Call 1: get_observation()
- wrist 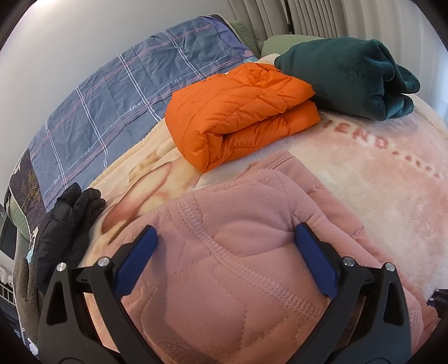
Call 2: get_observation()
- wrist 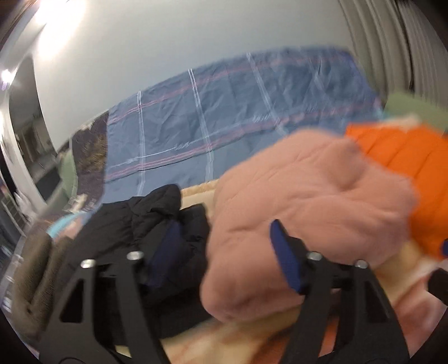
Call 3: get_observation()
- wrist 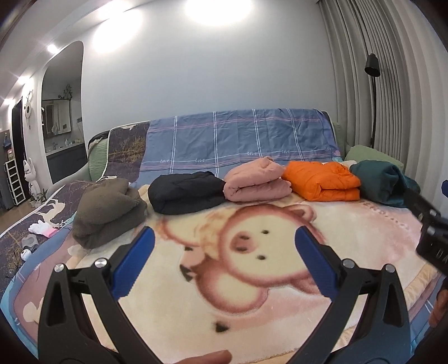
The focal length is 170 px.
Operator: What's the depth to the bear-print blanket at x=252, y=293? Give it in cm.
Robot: 25.5cm
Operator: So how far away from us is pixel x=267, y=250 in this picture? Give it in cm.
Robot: 35.6cm
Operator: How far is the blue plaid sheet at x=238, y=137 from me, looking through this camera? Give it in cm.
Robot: 124.8cm
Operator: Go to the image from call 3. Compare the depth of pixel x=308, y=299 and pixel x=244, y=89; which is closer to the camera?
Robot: pixel x=308, y=299
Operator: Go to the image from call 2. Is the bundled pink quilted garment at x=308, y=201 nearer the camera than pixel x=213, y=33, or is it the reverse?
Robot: the bundled pink quilted garment at x=308, y=201
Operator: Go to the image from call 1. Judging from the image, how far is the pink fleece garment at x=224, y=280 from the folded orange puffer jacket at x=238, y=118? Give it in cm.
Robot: 17.6cm
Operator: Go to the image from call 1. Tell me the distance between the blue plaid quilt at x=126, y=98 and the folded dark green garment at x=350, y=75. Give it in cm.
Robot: 93.4cm
